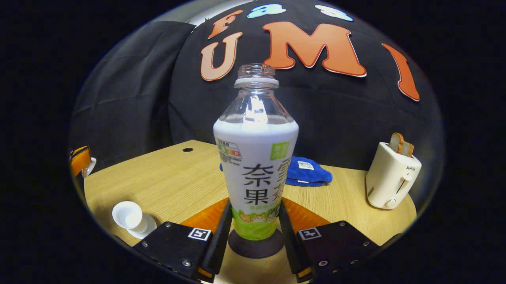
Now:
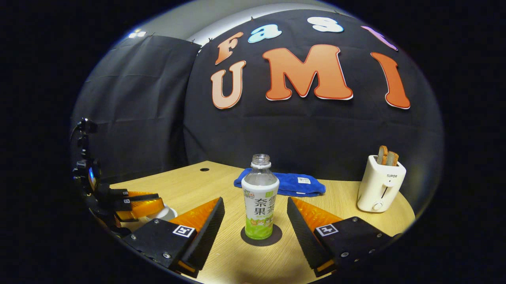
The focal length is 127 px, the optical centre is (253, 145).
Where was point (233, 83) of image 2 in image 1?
[225, 53]
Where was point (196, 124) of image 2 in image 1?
[181, 100]
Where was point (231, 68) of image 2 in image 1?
[224, 40]
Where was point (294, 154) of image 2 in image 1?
hidden
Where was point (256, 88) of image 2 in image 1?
[252, 57]
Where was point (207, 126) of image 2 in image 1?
[193, 101]
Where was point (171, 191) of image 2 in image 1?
[146, 178]
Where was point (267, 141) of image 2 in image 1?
hidden
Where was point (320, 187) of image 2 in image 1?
[326, 175]
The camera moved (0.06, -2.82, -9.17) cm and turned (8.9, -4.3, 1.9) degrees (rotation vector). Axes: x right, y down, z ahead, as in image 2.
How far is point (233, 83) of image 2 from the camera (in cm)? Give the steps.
In image 1: (225, 53)
Lens distortion: too large to triangulate
Depth by eye ~ 59.6 cm
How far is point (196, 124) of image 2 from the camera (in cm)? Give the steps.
In image 1: (181, 100)
Lens distortion: too large to triangulate
Depth by eye ~ 77.6 cm
